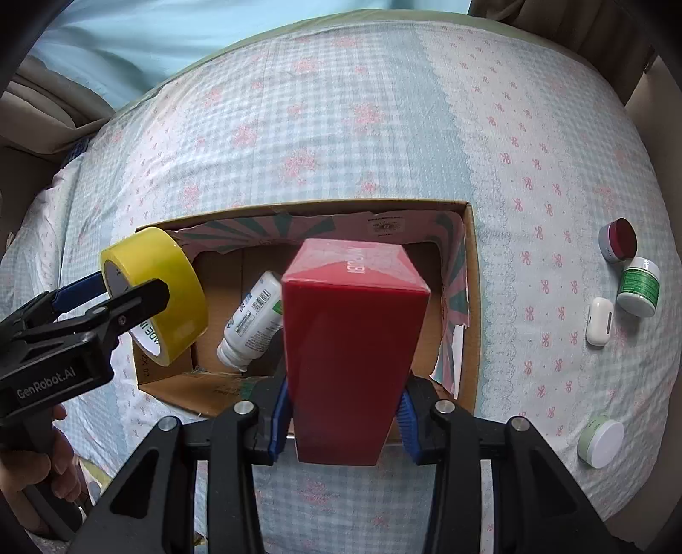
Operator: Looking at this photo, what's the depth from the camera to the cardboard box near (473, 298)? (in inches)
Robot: 6.1 in
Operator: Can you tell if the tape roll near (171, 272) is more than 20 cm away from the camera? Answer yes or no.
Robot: no
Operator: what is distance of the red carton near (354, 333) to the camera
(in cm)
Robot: 7.5 cm
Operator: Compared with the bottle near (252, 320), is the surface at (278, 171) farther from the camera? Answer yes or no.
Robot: yes
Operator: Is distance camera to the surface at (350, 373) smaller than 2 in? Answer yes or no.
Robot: no
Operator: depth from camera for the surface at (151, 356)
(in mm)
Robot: 161 mm
